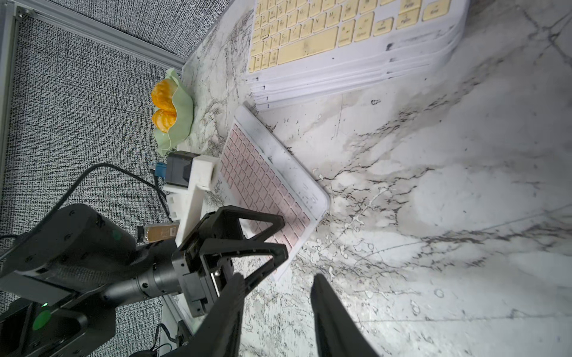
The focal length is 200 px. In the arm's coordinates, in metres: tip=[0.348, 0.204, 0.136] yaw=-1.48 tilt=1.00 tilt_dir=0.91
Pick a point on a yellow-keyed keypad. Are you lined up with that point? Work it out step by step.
Yellow-keyed keypad: pixel (309, 33)
Where the gripper would land if lowered vertically: (385, 249)
Gap right in the picture ≈ -0.045 m
Gap up in the picture ≈ 0.202 m
Picture right, in the arm's axes = (cos(yaw), sin(yaw)) = (cos(-1.48), sin(-1.48)) = (0.091, -0.996)
Picture up, in the arm's axes = (-sin(yaw), cos(yaw)) = (0.996, 0.091)
Move = gap right × picture right + gap up × picture up = -0.045 × (0.091, -0.996) + 0.202 × (0.996, 0.091) = (0.197, 0.063) m
Target = tip + move = (0.348, 0.204) + (0.197, 0.063) = (0.545, 0.267) m
Distance to move = √(0.197² + 0.063²) = 0.207 m
Lined up (within 0.02 m)? 0.207 ≥ 0.02, so no
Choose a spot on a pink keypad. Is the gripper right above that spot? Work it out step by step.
Pink keypad: pixel (265, 182)
Where the gripper would land if lowered vertically: (385, 249)
Gap right in the picture ≈ -0.170 m
Gap up in the picture ≈ 0.069 m
Picture right, in the arm's axes = (cos(yaw), sin(yaw)) = (cos(-1.48), sin(-1.48)) = (0.091, -0.996)
Picture up, in the arm's axes = (-sin(yaw), cos(yaw)) = (0.996, 0.091)
Move = gap right × picture right + gap up × picture up = -0.170 × (0.091, -0.996) + 0.069 × (0.996, 0.091) = (0.053, 0.176) m
Target = tip + move = (0.348, 0.204) + (0.053, 0.176) = (0.401, 0.380) m
Distance to move = √(0.053² + 0.176²) = 0.184 m
Lined up (within 0.02 m)? 0.184 ≥ 0.02, so no
